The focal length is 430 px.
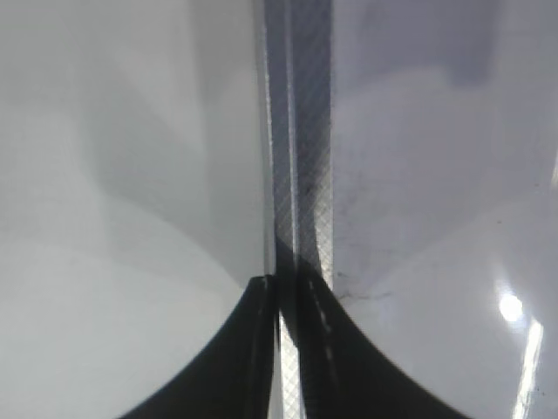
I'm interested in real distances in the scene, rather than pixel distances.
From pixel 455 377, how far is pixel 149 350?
10.4 cm

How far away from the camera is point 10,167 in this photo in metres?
0.111

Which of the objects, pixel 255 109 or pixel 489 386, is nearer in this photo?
pixel 255 109

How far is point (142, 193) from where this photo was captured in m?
0.117

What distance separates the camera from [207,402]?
64mm

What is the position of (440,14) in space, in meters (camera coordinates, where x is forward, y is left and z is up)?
(0.109, -0.041, 0.045)

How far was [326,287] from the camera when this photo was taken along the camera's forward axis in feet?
0.358

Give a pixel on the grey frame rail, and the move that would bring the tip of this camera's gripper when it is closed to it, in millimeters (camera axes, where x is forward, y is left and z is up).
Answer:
(301, 175), offset (-2, -4, 37)

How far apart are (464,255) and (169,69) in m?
0.103

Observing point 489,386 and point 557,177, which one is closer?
point 557,177

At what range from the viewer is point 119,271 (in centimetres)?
12.5

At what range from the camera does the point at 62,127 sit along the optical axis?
0.109m

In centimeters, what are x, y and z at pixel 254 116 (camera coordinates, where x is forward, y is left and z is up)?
(11.4, 0.7, 2.1)

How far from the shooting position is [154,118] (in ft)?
0.363

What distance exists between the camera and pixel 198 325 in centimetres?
13.5

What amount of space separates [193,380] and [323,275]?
0.218 ft

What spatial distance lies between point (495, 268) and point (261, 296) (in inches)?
3.21
